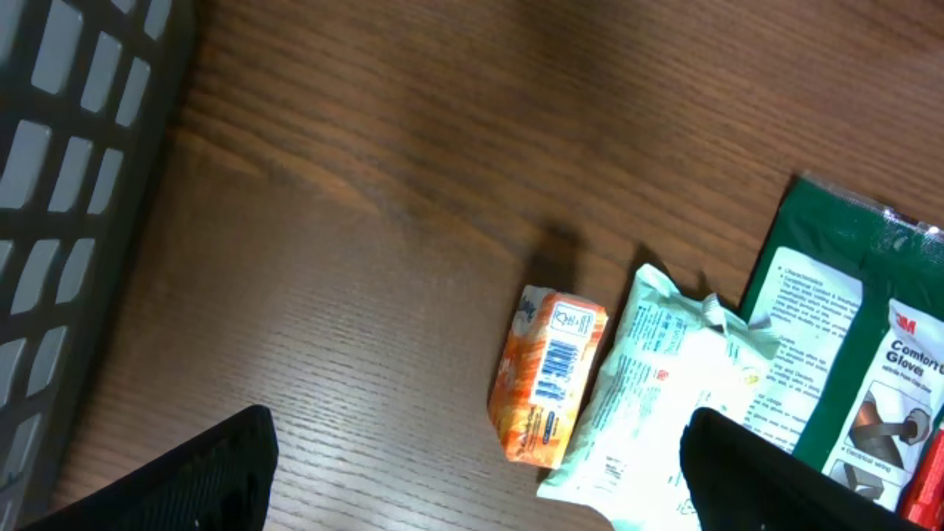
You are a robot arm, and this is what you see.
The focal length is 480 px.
Question: Suppose a robot must pull the pale green pouch at pixel (x=686, y=363), not push it, so it lines up with the image centre. Which side of the pale green pouch at pixel (x=686, y=363) should the gripper hold, right or left?
Answer: left

Question: To approach the pale green pouch at pixel (x=686, y=363) from its side facing toward the gripper, should you come in from the left or right, in the camera's view?
Answer: left

